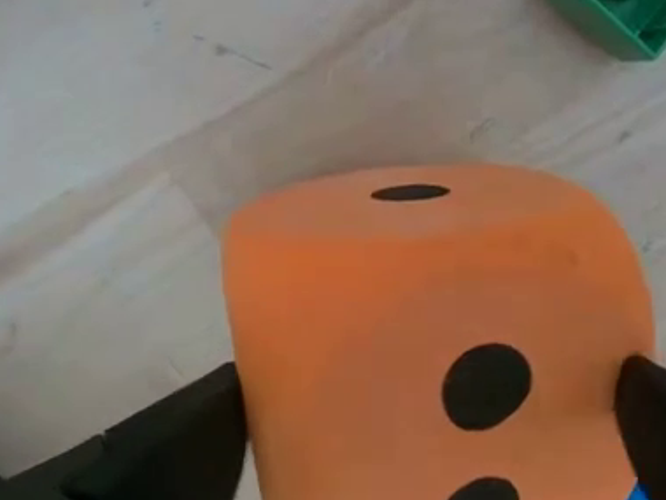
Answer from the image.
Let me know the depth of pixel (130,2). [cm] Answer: 15.0
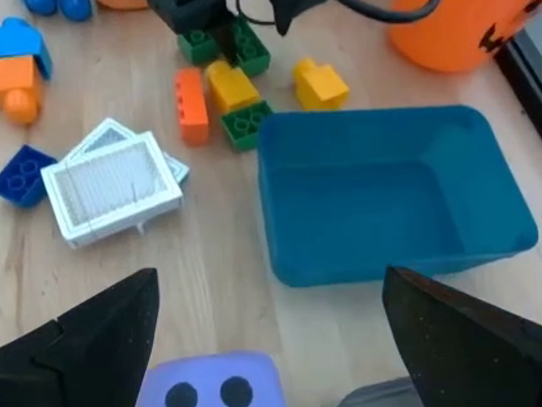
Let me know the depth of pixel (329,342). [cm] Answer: 30.7
